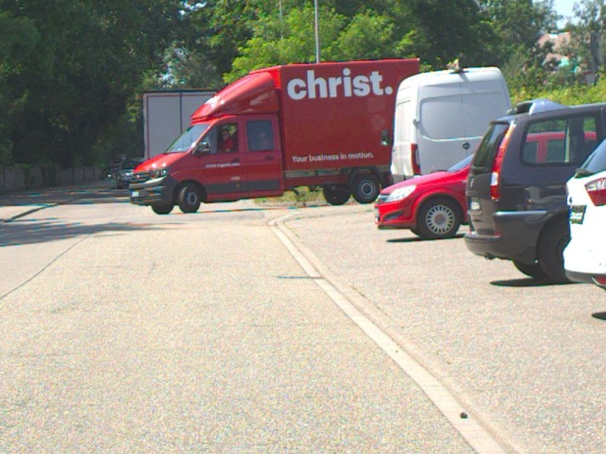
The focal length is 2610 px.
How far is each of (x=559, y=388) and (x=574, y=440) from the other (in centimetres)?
238

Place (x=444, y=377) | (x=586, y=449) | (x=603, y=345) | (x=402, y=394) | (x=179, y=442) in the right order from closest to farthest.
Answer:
(x=586, y=449) → (x=179, y=442) → (x=402, y=394) → (x=444, y=377) → (x=603, y=345)

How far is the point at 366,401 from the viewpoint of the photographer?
1492cm

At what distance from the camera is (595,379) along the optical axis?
15417 millimetres

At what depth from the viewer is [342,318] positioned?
73.6 feet

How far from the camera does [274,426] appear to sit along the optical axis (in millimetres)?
13717

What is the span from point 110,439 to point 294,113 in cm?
4879

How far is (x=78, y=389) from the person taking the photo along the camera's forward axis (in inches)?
624

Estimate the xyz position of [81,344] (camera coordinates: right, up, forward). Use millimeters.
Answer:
(-1666, -880, 19581)

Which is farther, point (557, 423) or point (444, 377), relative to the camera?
point (444, 377)

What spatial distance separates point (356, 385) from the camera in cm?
1592

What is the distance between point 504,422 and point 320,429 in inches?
38.1

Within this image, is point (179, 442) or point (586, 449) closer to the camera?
point (586, 449)

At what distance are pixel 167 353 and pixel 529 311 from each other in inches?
160

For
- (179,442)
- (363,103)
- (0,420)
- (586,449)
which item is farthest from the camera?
(363,103)

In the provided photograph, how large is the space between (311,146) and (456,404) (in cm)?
4723

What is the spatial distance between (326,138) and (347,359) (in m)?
44.1

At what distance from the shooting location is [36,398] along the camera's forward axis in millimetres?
15437

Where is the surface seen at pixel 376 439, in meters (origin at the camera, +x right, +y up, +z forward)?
(0.36, -1.05, 13.14)

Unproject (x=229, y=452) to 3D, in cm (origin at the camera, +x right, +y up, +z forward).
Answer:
(-35, -108, 1261)

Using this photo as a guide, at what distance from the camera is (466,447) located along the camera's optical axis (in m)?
12.8

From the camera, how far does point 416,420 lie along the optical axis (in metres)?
13.9

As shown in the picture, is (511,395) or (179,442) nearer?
(179,442)
